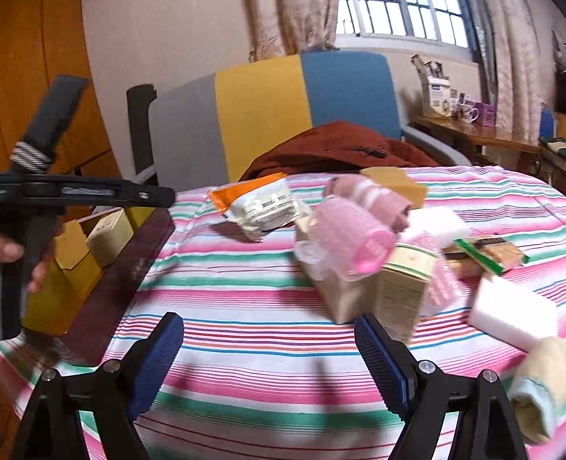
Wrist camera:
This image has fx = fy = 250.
### Calculate the distance from the surface at [236, 298] to the surface at [439, 306]. Answer in cm.
approx. 18 cm

### Calculate the distance from the surface at [97, 151] to the surface at [226, 419]. Answer in cm.
approx. 163 cm

### Calculate the distance from the surface at [137, 335] to the surface at [162, 181]. Answer in cm.
approx. 105 cm

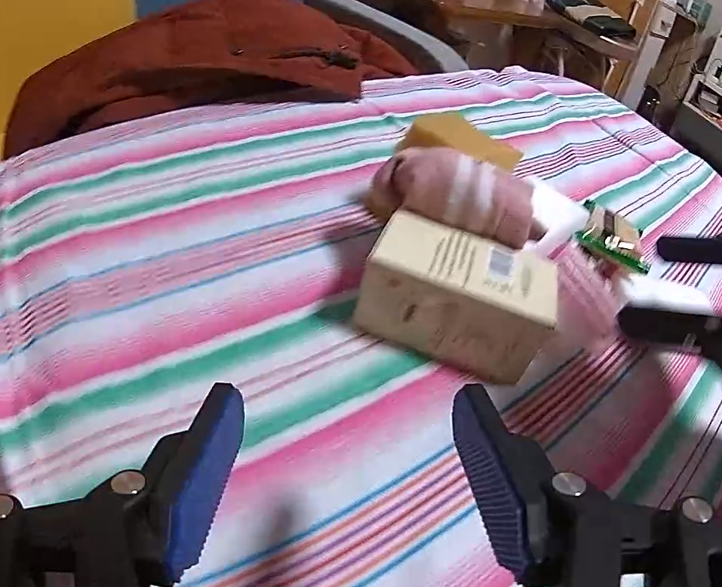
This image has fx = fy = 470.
### Calculate the distance from the surface at [481, 295] to the surface at [440, 554]. Answer in cm.
approx. 12 cm

### Calculate the distance from the surface at [644, 490] to the surface at [31, 209]. Answer in cm.
approx. 43 cm

### Calculate the distance from the surface at [93, 421] to the surface at [293, 124]. Answer in cm.
approx. 30 cm

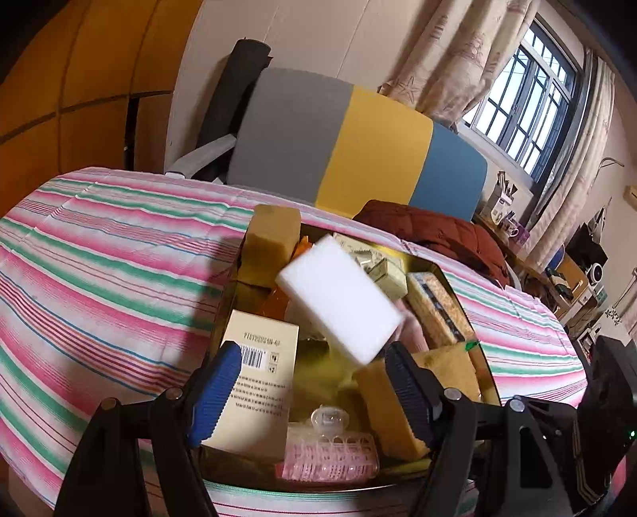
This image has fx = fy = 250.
### Calculate the distance from the surface at [248, 334] to the surface at [319, 263]. Answer in cm.
approx. 7 cm

### Calculate the distance from the surface at [472, 159] to the surface at [239, 222]. Answer in cm.
approx. 112 cm

### Calculate the distance from the surface at [280, 394] to the surface at [407, 305]. Answer in cm.
approx. 15 cm

